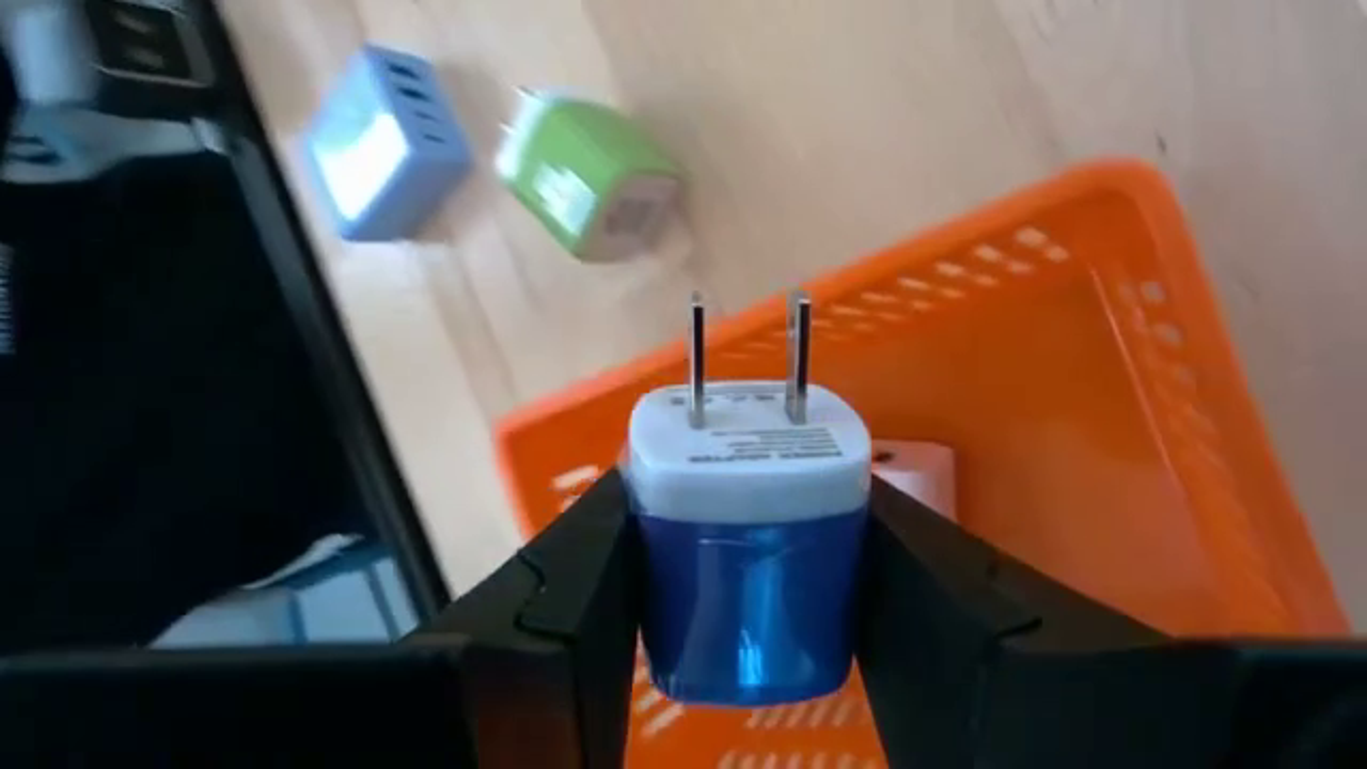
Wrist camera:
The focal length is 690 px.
- Which one's further back, the blue-and-white plug block seen at (387,148) or the blue plug adapter seen at (748,462)?
- The blue-and-white plug block
- To pick up the blue-and-white plug block seen at (387,148), how wide is it across?
- 0.057 metres
